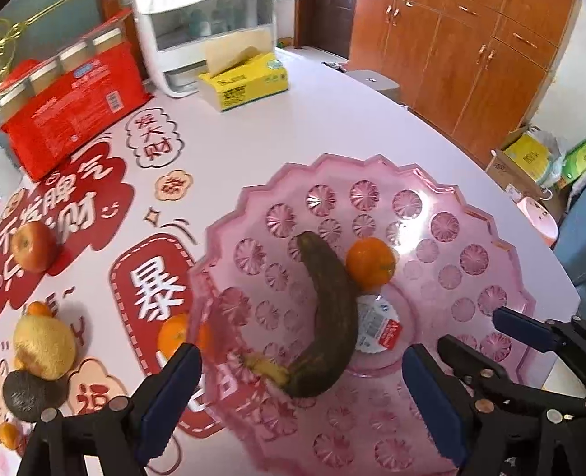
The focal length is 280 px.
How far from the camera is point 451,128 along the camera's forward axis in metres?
1.488

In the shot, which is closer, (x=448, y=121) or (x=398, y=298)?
(x=398, y=298)

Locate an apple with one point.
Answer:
(34, 247)

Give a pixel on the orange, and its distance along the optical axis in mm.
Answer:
[370, 262], 219 mm

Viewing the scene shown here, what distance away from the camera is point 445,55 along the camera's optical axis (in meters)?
1.223

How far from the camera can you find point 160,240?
0.278 meters

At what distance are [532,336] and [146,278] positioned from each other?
1.093ft

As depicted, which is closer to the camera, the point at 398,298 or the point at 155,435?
the point at 155,435

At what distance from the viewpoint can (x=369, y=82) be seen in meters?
1.199

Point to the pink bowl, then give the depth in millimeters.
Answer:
[445, 256], 235 millimeters

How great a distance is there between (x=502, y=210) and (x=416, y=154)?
15.2 centimetres

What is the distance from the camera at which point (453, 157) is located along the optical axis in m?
0.375

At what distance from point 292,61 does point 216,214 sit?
48.0 centimetres

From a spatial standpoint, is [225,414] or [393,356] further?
[393,356]

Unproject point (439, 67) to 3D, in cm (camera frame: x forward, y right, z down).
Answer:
(131.3, 88.3, -109.7)

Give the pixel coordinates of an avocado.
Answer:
(32,394)

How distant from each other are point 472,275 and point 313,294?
5.89 inches

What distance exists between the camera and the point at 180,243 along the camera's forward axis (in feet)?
0.900

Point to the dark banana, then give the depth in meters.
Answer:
[327, 323], 0.195 meters

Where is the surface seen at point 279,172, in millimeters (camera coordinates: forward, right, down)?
(233, -11, -56)

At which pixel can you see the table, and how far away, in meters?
[282,129], 0.387 meters

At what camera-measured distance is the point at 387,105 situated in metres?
0.448

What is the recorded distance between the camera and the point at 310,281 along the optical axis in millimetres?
240
